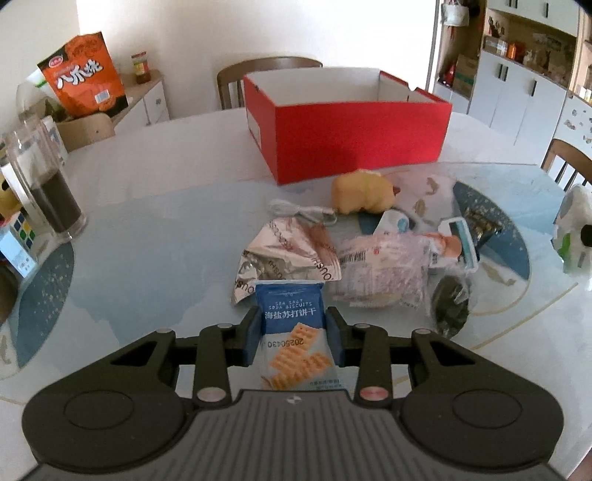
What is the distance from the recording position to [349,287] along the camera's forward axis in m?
0.218

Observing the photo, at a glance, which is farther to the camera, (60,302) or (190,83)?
(190,83)

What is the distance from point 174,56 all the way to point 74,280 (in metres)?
1.085

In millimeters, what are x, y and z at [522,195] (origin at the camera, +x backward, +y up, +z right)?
(-359, 90, 405)

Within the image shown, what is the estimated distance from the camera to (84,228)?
1.020 feet

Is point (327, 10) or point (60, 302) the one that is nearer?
point (60, 302)

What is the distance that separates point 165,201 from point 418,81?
1.422 metres

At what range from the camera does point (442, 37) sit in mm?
2024

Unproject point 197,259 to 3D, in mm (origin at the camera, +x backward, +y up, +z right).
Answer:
(-272, -13, -98)

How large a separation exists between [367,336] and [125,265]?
0.896ft

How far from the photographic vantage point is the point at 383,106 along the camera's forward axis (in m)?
0.306

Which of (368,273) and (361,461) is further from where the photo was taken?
(368,273)

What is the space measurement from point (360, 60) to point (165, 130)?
1.017m

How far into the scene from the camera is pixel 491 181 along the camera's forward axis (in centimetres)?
38.2

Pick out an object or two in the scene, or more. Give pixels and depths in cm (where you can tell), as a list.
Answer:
- open red box [350,125]: 31.6 cm
- worktop [155,237]: 29.5 cm
- crumpled silver snack wrapper [285,251]: 22.4 cm
- white cable [300,212]
- yellow plush toy [365,192]: 28.4 cm

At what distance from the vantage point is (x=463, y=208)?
328 millimetres

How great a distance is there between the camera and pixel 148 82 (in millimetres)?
868

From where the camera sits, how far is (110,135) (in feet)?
1.764
